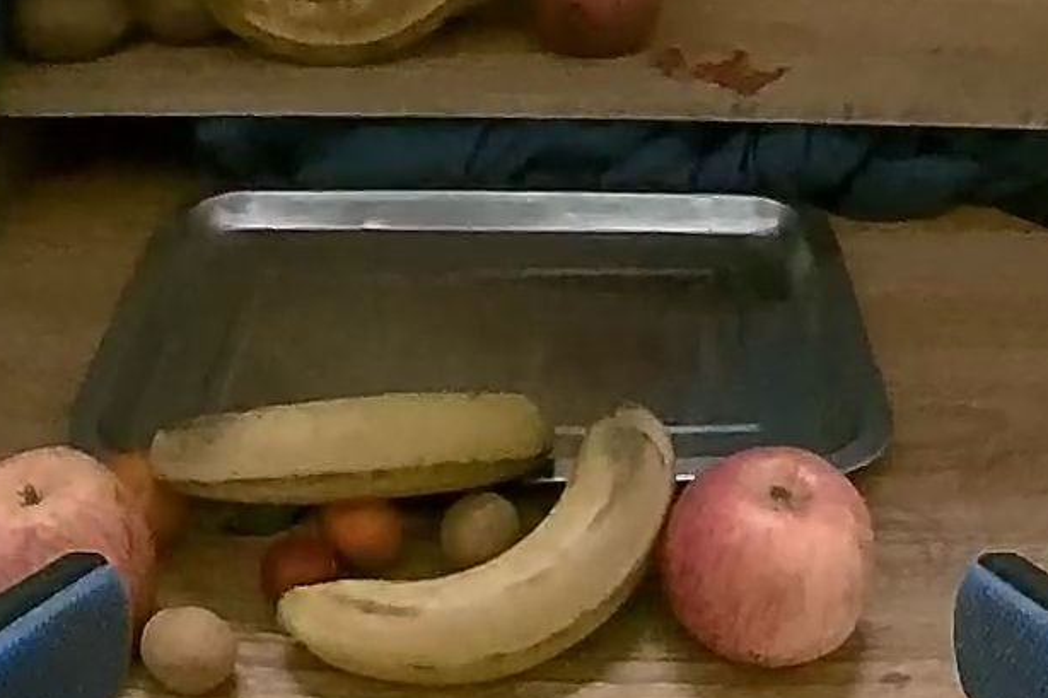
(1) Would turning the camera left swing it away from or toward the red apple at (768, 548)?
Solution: Away from
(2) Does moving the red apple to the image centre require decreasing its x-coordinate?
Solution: Yes
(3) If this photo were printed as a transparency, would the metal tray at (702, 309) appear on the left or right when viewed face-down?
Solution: Left
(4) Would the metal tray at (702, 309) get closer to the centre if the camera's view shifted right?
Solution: Yes
